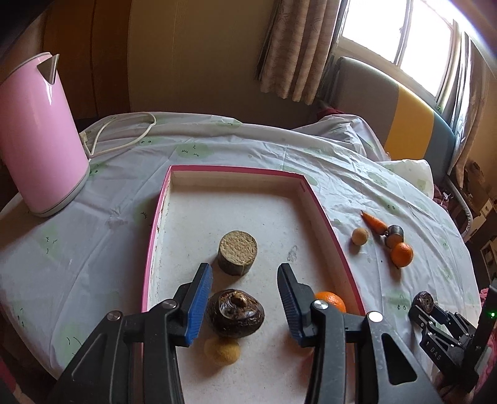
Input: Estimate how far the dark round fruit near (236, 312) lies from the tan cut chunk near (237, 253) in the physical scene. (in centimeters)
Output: Approximately 5 cm.
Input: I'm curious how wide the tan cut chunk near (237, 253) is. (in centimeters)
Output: Approximately 3 cm.
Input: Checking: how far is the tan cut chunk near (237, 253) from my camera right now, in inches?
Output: Approximately 7 in.
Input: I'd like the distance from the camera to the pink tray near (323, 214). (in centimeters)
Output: Approximately 22 cm.
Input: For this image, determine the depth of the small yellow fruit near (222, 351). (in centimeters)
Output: Approximately 11 cm.
